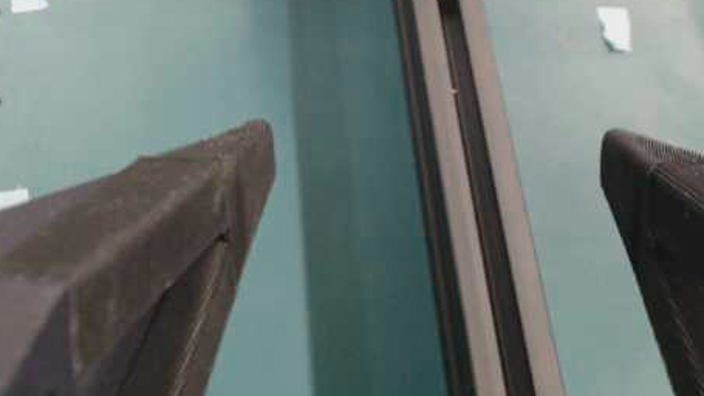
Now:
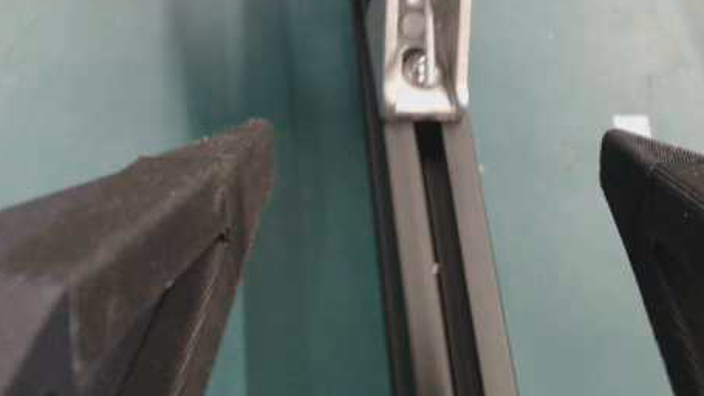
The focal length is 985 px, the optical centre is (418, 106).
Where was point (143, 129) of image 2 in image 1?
[207, 4]
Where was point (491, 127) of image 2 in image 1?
[495, 13]
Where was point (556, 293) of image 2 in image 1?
[550, 139]
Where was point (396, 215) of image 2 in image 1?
[422, 51]
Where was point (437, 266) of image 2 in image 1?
[455, 90]
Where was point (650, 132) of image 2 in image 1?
[629, 22]
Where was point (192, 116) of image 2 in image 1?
out of view
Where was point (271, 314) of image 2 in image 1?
[317, 145]
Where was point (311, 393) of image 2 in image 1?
[351, 204]
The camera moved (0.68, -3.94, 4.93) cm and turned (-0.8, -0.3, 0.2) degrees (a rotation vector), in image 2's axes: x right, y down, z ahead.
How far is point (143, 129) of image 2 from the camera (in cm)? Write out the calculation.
Match in image 1: (207, 4)
Lens distortion: small
Without the rotation = (207, 4) rotated by (0.8, 0.3, -0.2) degrees = (212, -9)
Shift in y = -9 - 129 = -138 px
Pixels from centre = -9 - 106 = -115 px
Depth = (focal length * move down - pixels from centre * move ahead) / shift = (985 * (-3.94) - (-115) * 4.93) / (-138) = (-3880.9 - (-566.95)) / (-138) = -3313.95 / (-138) = 24.0 cm
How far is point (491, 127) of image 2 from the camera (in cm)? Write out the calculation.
Match in image 1: (495, 13)
Lens distortion: small
Without the rotation = (495, 13) rotated by (0.8, 0.3, -0.2) degrees = (500, -1)
Shift in y = -1 - 127 = -128 px
Pixels from centre = -1 - 106 = -107 px
Depth = (focal length * move down - pixels from centre * move ahead) / shift = (985 * (-3.94) - (-107) * 4.93) / (-128) = (-3880.9 - (-527.51)) / (-128) = -3353.39 / (-128) = 26.2 cm
